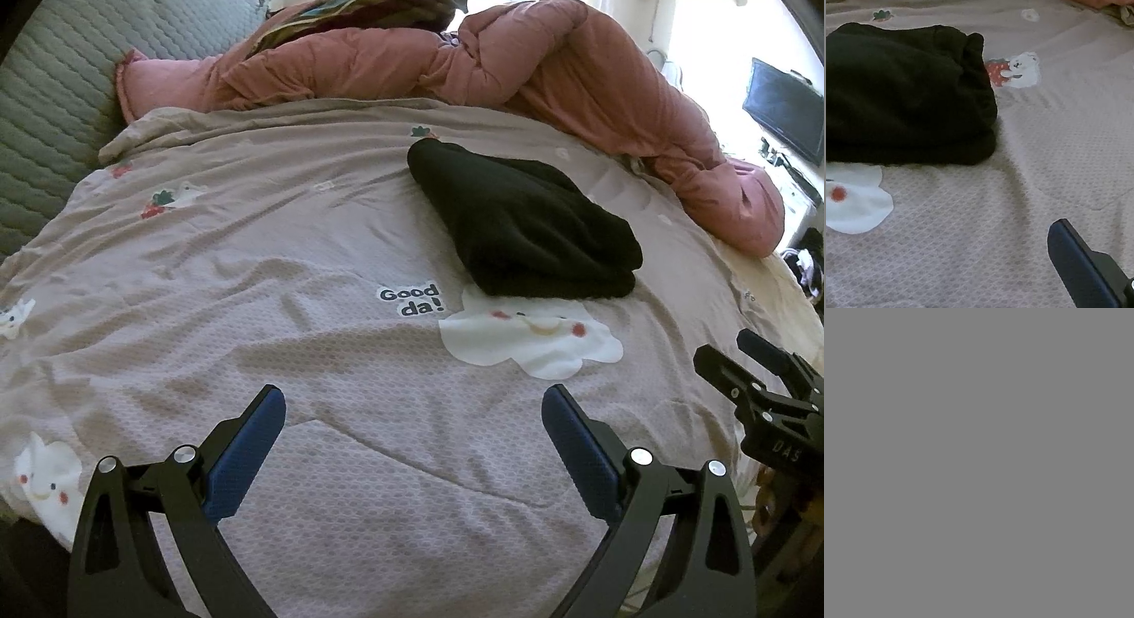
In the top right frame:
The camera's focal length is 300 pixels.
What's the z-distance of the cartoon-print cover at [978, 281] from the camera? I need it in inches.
Somewhere near 6.5 in.
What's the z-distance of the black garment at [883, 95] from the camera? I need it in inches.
Somewhere near 9.4 in.
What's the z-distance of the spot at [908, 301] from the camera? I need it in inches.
Somewhere near 5.9 in.
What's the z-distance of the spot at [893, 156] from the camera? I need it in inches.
Somewhere near 9.3 in.
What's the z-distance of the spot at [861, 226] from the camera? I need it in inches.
Somewhere near 7.3 in.
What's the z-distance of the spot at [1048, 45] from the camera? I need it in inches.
Somewhere near 17.3 in.
